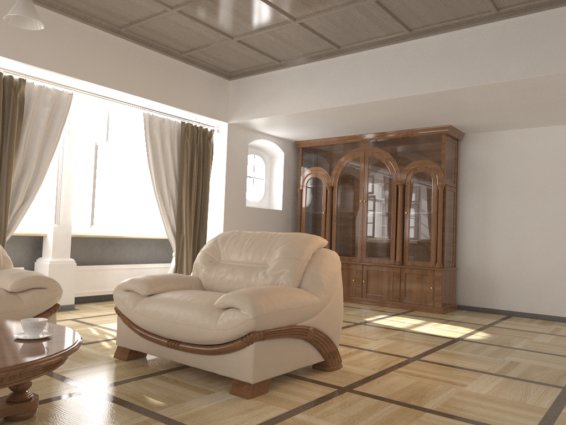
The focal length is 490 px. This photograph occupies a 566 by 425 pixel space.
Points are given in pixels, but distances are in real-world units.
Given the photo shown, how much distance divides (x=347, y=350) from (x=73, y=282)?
307 centimetres

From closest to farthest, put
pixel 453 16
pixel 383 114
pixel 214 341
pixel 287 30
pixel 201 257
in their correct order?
1. pixel 214 341
2. pixel 201 257
3. pixel 453 16
4. pixel 287 30
5. pixel 383 114

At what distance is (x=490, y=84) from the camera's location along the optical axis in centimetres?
441

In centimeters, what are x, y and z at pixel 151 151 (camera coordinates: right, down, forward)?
(-150, -70, 559)

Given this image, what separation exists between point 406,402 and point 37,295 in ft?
7.86

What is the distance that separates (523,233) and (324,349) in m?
3.95

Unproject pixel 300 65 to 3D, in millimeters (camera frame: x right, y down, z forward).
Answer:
(208, -1703, 5688)

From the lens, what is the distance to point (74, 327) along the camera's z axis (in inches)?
169

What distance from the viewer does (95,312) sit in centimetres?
508

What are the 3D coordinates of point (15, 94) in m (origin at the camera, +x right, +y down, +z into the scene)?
(-2.37, -1.04, 4.35)

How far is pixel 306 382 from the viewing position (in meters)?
2.95

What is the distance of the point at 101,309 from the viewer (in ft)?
17.5

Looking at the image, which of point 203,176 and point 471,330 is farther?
point 203,176

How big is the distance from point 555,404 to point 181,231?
168 inches

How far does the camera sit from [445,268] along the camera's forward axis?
6.03 metres

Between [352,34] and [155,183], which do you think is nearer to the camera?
[352,34]

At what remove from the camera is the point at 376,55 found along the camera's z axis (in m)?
5.10

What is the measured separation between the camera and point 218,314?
2.78 metres

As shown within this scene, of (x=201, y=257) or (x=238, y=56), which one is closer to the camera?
(x=201, y=257)

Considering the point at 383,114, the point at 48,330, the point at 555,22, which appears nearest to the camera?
the point at 48,330

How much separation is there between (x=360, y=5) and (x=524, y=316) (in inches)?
162

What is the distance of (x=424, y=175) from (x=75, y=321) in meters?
4.33

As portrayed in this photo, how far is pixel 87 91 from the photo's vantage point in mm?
5120
